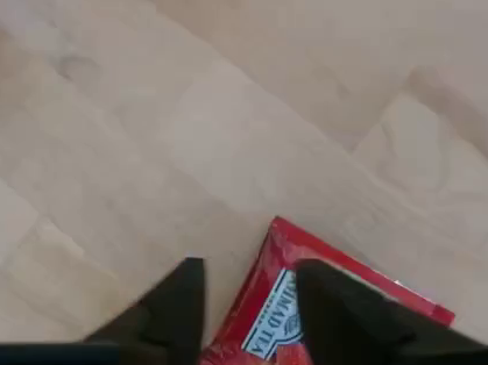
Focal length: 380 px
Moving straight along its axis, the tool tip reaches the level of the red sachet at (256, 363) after 0.5 in.
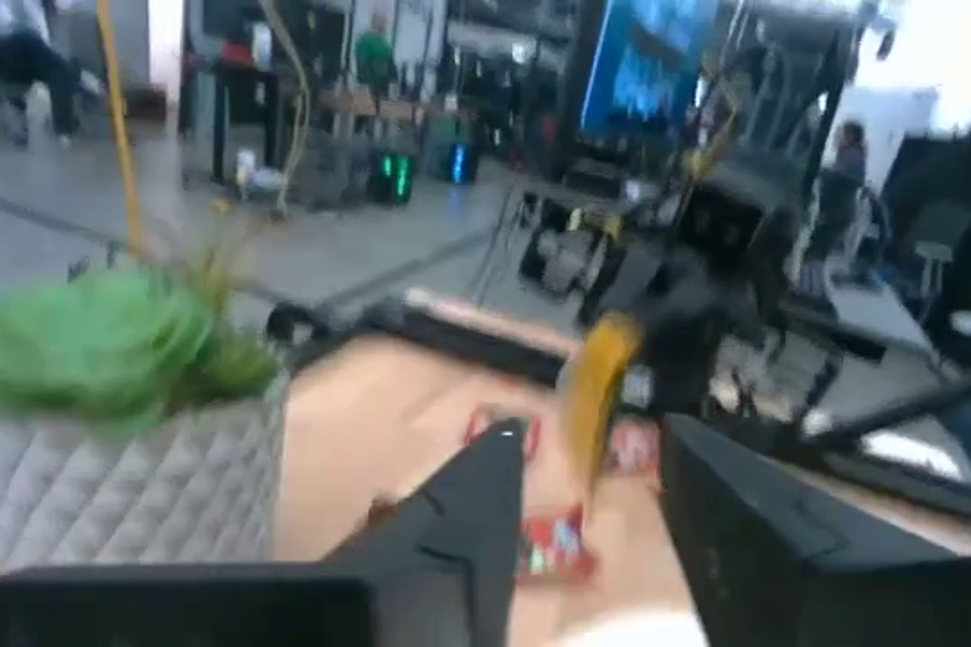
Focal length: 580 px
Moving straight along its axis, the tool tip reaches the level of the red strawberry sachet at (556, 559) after 8.8 in.
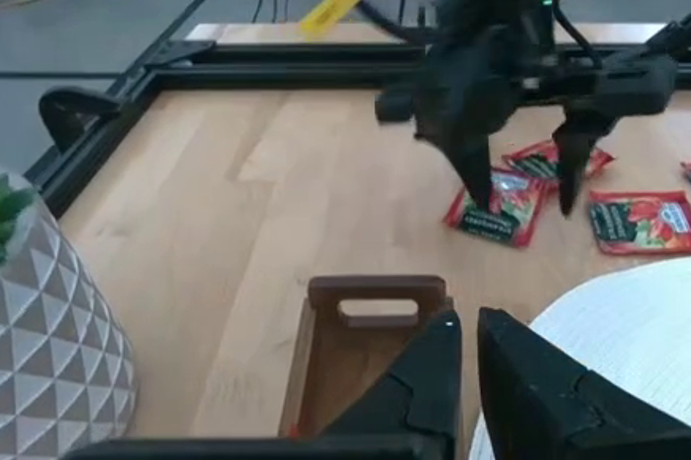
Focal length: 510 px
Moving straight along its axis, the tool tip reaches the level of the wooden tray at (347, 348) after 5.9 in.
